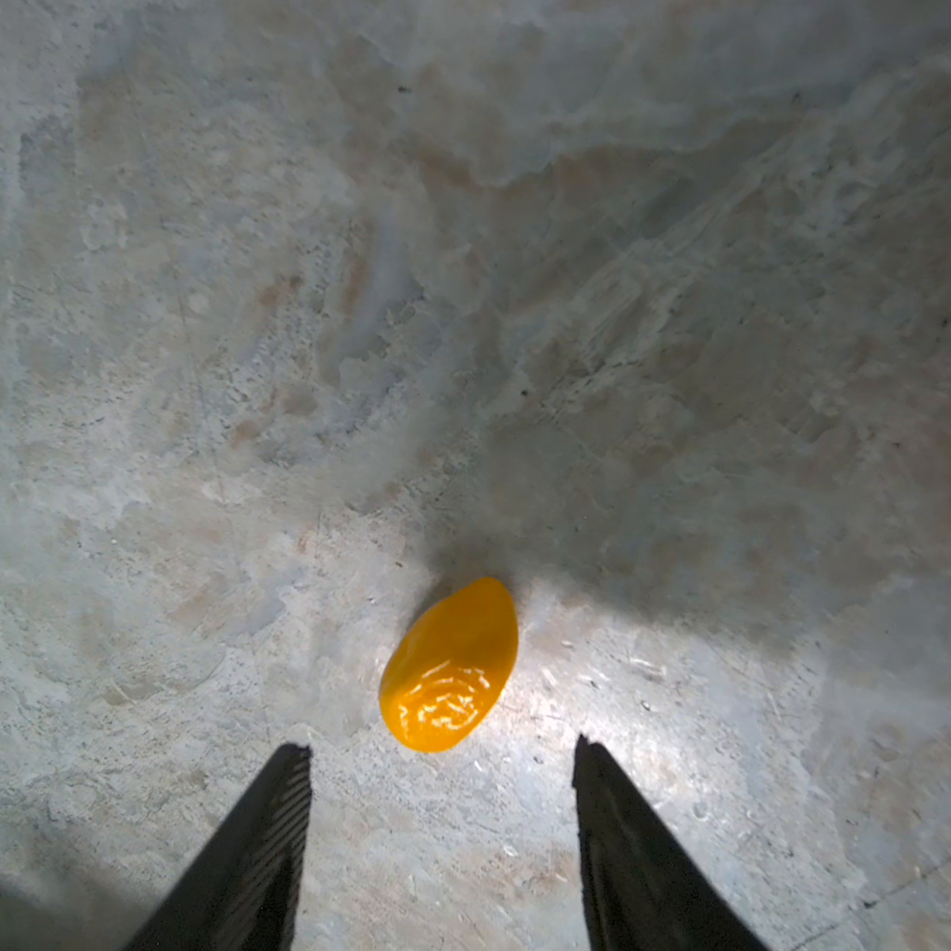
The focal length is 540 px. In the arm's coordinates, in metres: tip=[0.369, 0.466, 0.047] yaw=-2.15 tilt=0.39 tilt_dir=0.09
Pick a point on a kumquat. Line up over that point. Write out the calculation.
Kumquat: pixel (449, 667)
Going straight down, the gripper lands at: (452, 713)
Gap right in the image ≈ -0.002 m
Gap up in the image ≈ 0.010 m
Image right, in the arm's axes = (cos(yaw), sin(yaw)) = (cos(-2.15), sin(-2.15)) = (-0.547, -0.837)
Image up, in the arm's axes = (-sin(yaw), cos(yaw)) = (0.837, -0.547)
Move = gap right * image right + gap up * image up = -0.002 * (-0.547, -0.837) + 0.010 * (0.837, -0.547) = (0.009, -0.004) m
New position = tip + move = (0.369, 0.466) + (0.009, -0.004) = (0.378, 0.462) m
Distance to move = sqrt(0.009^2 + (-0.004)^2) = 0.010 m
Lined up to begin with (within 0.02 m)? 0.010 < 0.02, so yes
